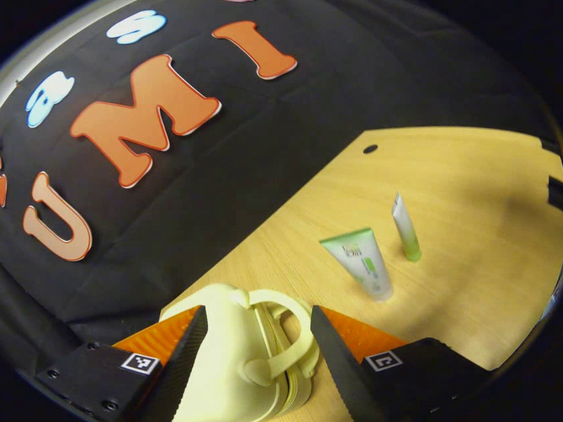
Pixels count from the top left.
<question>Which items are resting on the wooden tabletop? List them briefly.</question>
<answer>two white-and-green tubes, a pale-yellow suitcase</answer>
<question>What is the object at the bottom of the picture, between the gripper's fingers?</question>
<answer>a pale-yellow toy suitcase</answer>
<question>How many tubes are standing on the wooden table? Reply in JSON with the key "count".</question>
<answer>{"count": 2}</answer>
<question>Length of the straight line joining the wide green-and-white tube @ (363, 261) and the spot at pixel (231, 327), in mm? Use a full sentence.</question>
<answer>Going straight from the wide green-and-white tube @ (363, 261) to the spot at pixel (231, 327) covers 171 millimetres.</answer>
